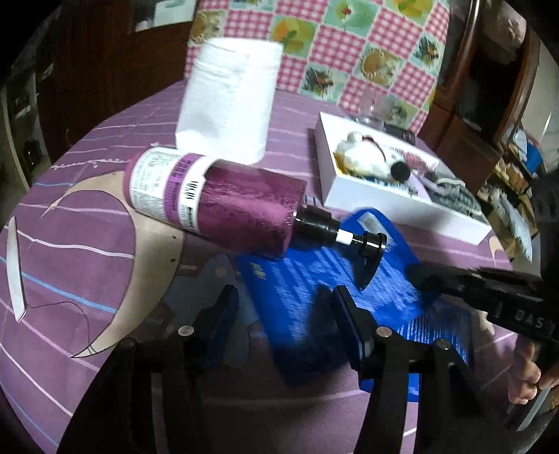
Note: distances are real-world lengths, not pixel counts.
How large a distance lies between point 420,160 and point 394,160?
8.1 cm

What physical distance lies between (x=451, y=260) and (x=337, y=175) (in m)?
0.175

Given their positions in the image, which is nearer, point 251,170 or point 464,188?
point 251,170

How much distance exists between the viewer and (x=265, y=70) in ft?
0.509

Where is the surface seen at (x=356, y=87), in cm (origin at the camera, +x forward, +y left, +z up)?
(48.2, -20.8, 42.2)

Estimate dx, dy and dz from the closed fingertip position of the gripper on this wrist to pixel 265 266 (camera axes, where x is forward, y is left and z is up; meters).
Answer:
(0.006, 0.012, 0.014)

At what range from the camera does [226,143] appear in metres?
0.207

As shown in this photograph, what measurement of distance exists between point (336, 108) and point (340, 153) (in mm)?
417

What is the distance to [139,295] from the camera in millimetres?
113

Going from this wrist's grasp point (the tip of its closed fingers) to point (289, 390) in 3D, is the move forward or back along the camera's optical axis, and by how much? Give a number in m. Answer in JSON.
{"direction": "back", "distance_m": 0.033}

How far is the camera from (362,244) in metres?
0.132

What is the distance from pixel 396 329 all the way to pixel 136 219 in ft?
0.719

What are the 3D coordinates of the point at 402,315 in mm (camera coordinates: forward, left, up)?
(127, -84, -57)

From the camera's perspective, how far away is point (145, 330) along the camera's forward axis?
10.0cm

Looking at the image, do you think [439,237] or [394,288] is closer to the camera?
[394,288]

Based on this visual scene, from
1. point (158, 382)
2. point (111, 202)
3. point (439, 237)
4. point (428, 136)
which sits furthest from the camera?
point (428, 136)

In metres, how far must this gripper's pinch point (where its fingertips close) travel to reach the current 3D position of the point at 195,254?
0.068

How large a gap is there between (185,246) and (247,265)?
0.050 m

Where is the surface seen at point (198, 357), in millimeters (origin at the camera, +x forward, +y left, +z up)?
(67, 32, -47)

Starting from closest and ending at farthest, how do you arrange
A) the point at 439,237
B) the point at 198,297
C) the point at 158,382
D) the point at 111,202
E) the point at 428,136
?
1. the point at 158,382
2. the point at 198,297
3. the point at 111,202
4. the point at 439,237
5. the point at 428,136

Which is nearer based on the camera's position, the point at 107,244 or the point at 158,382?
the point at 158,382

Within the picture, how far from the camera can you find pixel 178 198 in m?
0.122

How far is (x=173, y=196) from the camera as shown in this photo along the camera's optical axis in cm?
12.2

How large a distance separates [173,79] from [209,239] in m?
0.680

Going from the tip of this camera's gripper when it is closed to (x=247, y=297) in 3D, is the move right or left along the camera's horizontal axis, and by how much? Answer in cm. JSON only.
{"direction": "left", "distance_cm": 2.3}

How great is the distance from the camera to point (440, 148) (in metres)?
0.578

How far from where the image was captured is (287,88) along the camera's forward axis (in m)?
0.520
